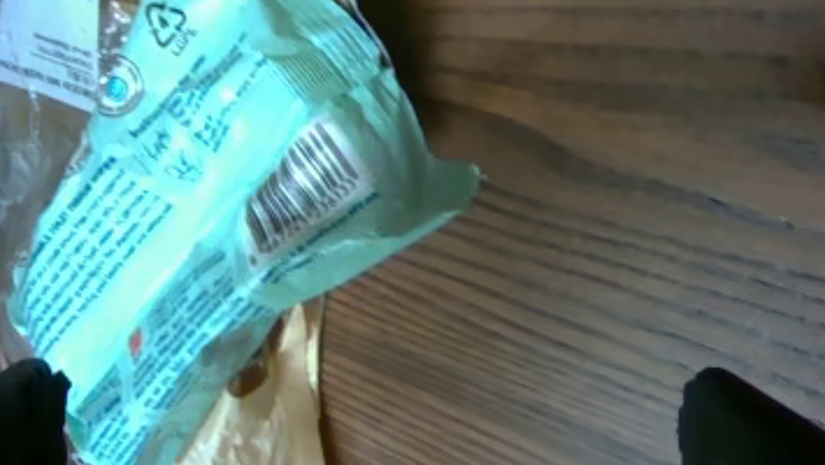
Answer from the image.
Quick check: fingertips to the barcode at (314, 180), along the approach axis, how far, in meters? Round it. Format: JSON
=> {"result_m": 0.05}
What is the distance between the camera and the mint-green packet, in meters? Round it. Format: JSON
=> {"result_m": 0.15}
What left-right shift would put the TCP in line with the mint-green packet, in meters? Round it. Format: JSON Count right as positive.
=> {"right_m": -0.03}
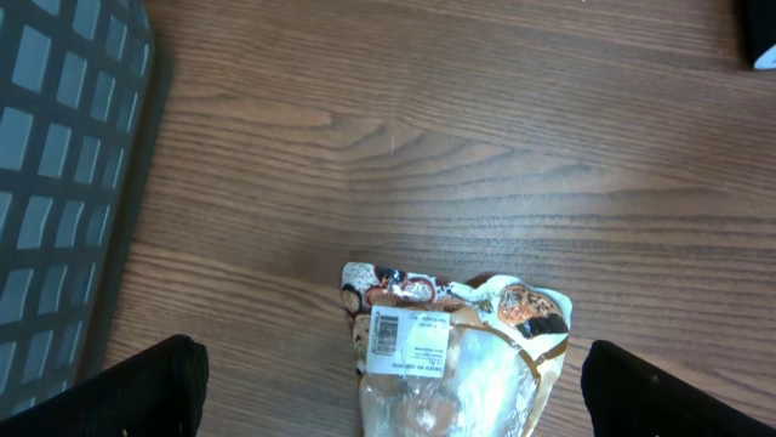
Quick check: fingertips to the white label at (408, 331), along the approach axis, how far, in meters? Round it. Format: JSON
=> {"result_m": 0.12}
What is the distance between the camera and the barcode, in meters? Round it. Format: JSON
=> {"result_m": 0.24}
What left-right shift would put the TCP in line with the white label at (408, 331), in meters? Round it. Format: JSON Positive means right.
=> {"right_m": 0.01}
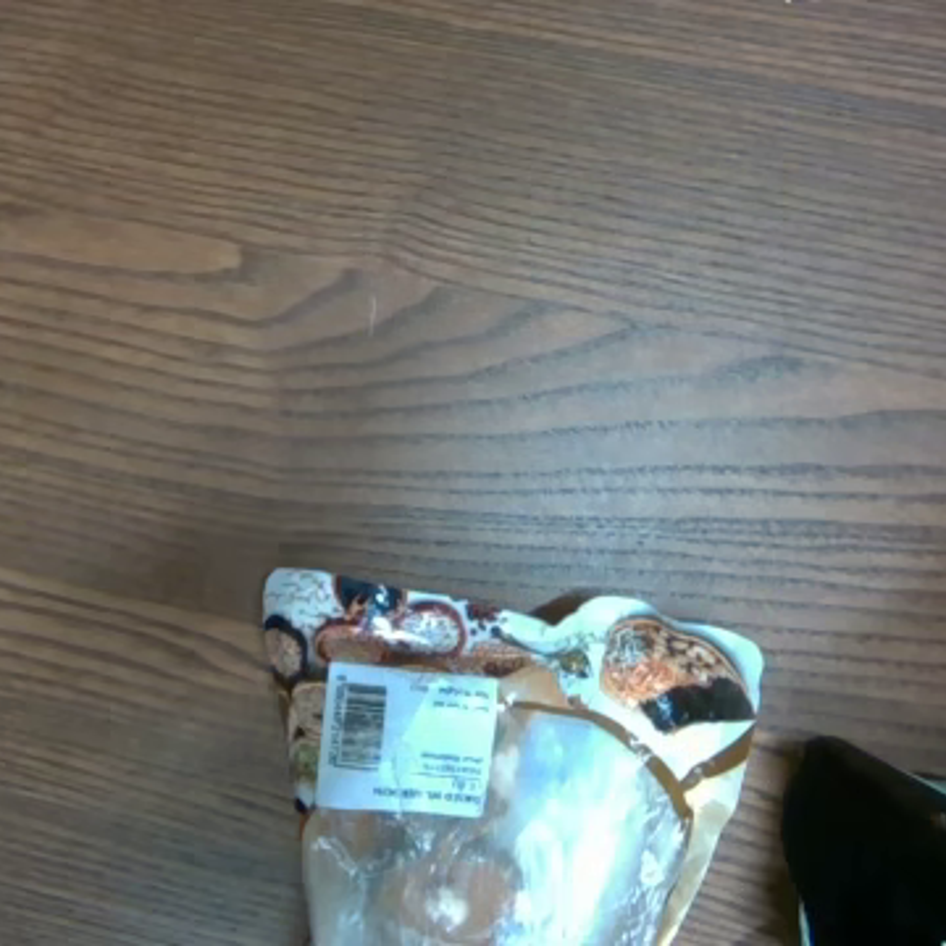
Quick check: fingertips to the packet at (516, 747), along the approach axis, how far, in meters? Round it. Format: JSON
=> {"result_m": 0.12}
What is the distance between the camera and the white label at (405, 721), in meters? Round it. Format: JSON
=> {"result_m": 0.24}
What left-right shift would put the TCP in line with the packet at (516, 747), in meters? Round it. Format: JSON Use signs: + is right.
=> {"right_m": 0.04}
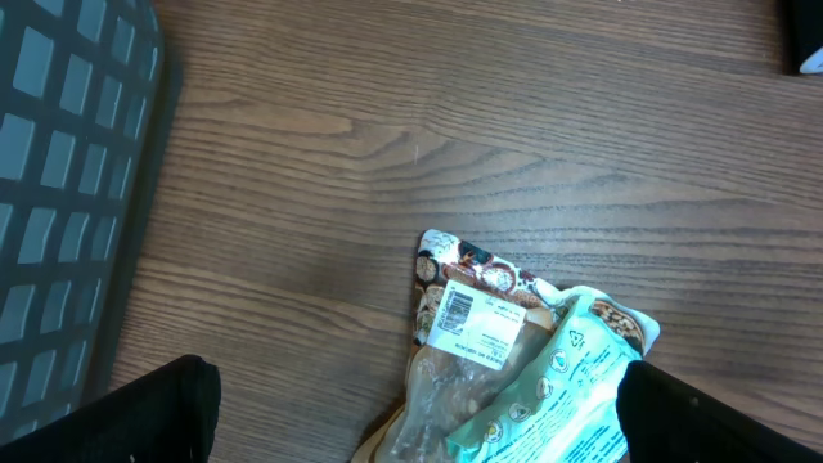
Quick check: fingertips to the white barcode label at (479, 320), along the approach axis, how far, in meters? Round it. Format: JSON
=> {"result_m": 0.12}
What is the distance between the camera and the packet, in meters? Round it. Format: JSON
=> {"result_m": 0.24}
What left-right shift would put the TCP in line with the packet, in meters? Round it. Format: JSON Count right as positive.
=> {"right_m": 0.07}
